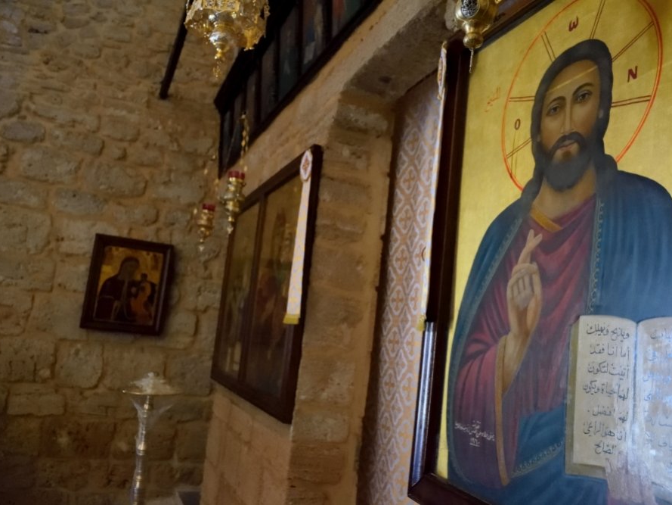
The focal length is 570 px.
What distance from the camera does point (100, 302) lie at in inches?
155

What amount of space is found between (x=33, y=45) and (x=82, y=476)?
2979mm

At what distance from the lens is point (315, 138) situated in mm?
2597

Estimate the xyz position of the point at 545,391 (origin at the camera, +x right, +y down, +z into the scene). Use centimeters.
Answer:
(42, 28, 114)

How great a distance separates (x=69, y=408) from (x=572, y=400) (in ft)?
11.9

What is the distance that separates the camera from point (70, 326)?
3881mm

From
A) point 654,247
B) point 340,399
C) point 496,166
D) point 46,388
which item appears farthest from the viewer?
point 46,388

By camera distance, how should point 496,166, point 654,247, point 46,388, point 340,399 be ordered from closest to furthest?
point 654,247 → point 496,166 → point 340,399 → point 46,388

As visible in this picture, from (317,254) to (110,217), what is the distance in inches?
89.2

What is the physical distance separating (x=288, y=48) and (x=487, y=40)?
1.68 m

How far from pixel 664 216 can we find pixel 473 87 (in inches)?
29.4

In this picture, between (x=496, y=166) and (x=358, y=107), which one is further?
(x=358, y=107)

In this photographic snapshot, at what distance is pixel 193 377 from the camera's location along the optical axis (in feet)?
13.6

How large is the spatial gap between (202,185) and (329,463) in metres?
2.65

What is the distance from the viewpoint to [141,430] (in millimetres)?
2873

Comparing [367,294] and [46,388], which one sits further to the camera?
[46,388]

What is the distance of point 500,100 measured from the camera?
145cm

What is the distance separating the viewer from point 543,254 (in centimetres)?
120

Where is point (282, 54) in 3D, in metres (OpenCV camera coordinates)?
(-0.29, -1.06, 3.10)

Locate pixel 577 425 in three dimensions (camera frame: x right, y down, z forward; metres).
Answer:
(0.44, 0.32, 1.05)

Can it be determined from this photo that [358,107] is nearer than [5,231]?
Yes

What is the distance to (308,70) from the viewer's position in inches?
107

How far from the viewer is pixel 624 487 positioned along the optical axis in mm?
931
